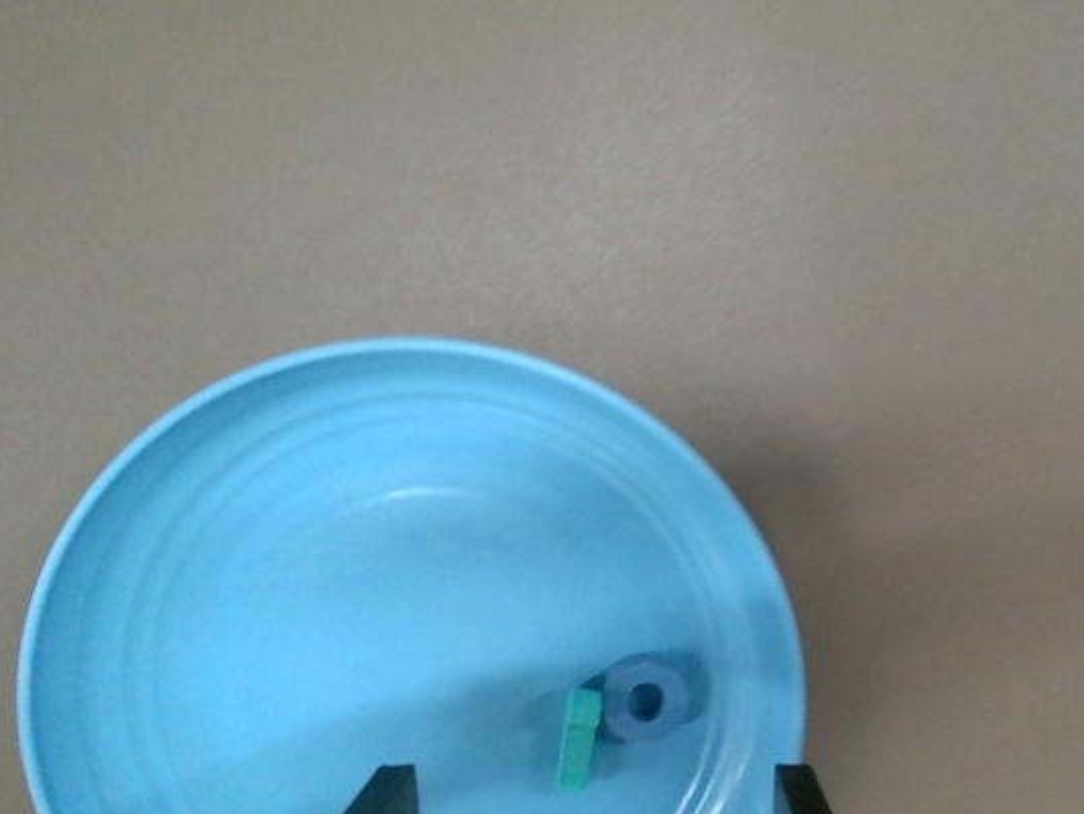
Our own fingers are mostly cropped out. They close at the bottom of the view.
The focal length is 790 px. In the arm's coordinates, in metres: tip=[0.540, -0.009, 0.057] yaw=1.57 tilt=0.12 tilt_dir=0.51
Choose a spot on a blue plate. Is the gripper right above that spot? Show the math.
Blue plate: at (365, 560)
Going straight down, the gripper lands at: (596, 685)
Error right in the picture ≈ -0.062 m
Error up in the picture ≈ 0.035 m
Picture right, in the arm's axes = (cos(yaw), sin(yaw)) = (cos(1.57), sin(1.57)) = (0.001, 1.000)
Picture up, in the arm's axes = (-sin(yaw), cos(yaw)) = (-1.000, 0.001)
Move = error right · picture right + error up · picture up = -0.062 · (0.001, 1.000) + 0.035 · (-1.000, 0.001) = (-0.035, -0.062) m
Goal = tip + move = (0.540, -0.009) + (-0.035, -0.062) = (0.505, -0.071) m
Length of the move = √((-0.035)² + (-0.062)²) = 0.071 m
Lined up (within 0.02 m)? 0.071 ≥ 0.02, so no
